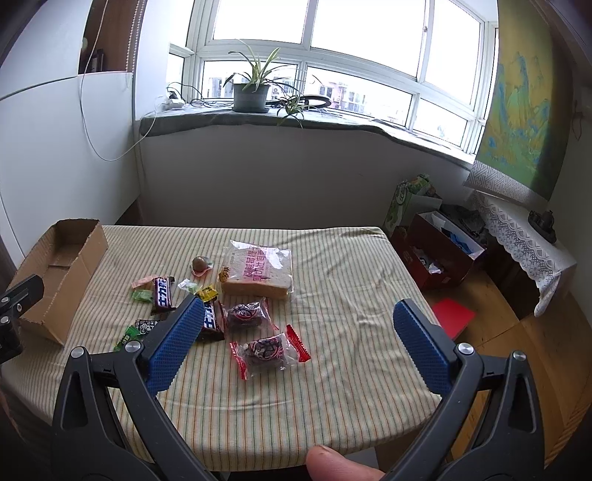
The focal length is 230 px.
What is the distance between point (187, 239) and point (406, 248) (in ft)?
2.538

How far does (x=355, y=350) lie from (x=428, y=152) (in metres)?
0.891

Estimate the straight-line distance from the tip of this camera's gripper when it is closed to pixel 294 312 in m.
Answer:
0.205

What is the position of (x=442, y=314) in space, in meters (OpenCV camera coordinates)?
(0.466, 0.258, 0.590)

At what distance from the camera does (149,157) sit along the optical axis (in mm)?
705

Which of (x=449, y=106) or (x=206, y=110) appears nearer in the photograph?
(x=206, y=110)

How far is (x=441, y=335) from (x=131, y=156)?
974 millimetres

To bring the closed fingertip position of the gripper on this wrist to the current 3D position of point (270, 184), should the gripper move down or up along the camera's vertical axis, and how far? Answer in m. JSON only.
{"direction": "up", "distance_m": 0.222}

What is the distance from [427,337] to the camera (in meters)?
0.072

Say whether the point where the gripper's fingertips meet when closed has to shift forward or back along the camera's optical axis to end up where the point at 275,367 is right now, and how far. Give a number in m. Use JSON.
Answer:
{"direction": "forward", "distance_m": 0.111}

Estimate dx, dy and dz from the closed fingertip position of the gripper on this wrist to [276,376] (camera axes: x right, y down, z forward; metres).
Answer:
(-0.026, 0.134, 0.104)

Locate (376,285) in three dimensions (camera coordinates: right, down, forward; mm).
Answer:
(139, 90, 376)

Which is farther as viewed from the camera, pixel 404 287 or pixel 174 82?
pixel 174 82

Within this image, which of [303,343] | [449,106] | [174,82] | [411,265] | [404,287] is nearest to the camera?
[303,343]

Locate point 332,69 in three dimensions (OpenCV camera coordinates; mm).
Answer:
(228, -1077, 1203)

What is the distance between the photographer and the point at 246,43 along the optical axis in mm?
1037

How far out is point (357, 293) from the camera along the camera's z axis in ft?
1.193

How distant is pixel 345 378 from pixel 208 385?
166mm

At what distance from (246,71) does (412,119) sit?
1240 millimetres

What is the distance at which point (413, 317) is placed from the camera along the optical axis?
3.32 inches

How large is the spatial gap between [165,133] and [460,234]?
1208 millimetres

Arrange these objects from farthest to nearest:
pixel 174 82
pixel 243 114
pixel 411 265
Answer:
pixel 174 82, pixel 411 265, pixel 243 114

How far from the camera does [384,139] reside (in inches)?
30.82

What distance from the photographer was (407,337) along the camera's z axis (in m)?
0.086

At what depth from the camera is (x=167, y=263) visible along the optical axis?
0.354 meters

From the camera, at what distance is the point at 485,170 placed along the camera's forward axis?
827 millimetres

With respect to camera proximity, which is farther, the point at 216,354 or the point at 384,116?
the point at 384,116
